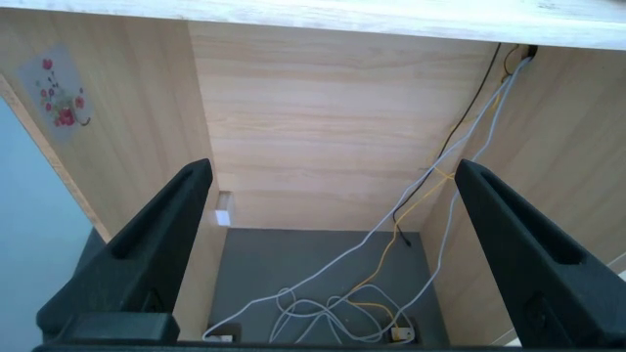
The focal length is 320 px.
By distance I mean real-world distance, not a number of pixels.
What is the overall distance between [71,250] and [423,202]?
1151 millimetres

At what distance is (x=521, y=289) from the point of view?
0.306ft

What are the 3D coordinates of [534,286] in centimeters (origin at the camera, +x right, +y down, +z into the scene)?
(6.1, 2.8, 8.8)

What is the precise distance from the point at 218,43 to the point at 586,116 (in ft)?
2.31

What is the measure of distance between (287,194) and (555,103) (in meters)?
0.71

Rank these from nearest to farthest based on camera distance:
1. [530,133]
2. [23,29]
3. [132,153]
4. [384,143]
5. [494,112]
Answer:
1. [23,29]
2. [132,153]
3. [530,133]
4. [494,112]
5. [384,143]

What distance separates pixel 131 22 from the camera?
1.431 ft

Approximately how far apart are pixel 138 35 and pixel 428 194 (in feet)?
2.90

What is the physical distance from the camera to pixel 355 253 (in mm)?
1111

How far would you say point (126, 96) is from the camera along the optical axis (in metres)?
0.44

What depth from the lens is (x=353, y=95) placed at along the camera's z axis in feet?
2.52

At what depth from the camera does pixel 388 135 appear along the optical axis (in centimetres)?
86.2

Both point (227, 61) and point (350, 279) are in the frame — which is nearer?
point (227, 61)

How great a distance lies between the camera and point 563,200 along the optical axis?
0.59m

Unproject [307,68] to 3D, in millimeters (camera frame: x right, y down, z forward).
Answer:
(-13, -263, 717)

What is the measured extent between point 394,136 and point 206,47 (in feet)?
1.68

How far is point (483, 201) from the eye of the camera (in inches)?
4.47

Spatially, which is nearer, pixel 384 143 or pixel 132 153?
pixel 132 153

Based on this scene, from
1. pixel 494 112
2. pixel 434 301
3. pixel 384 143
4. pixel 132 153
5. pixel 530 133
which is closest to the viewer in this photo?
pixel 132 153

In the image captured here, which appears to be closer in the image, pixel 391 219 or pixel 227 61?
pixel 227 61

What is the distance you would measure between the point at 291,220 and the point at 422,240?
0.47 metres

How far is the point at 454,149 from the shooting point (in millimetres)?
892

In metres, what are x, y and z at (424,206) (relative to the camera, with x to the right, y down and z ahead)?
(0.375, 0.070, 1.076)
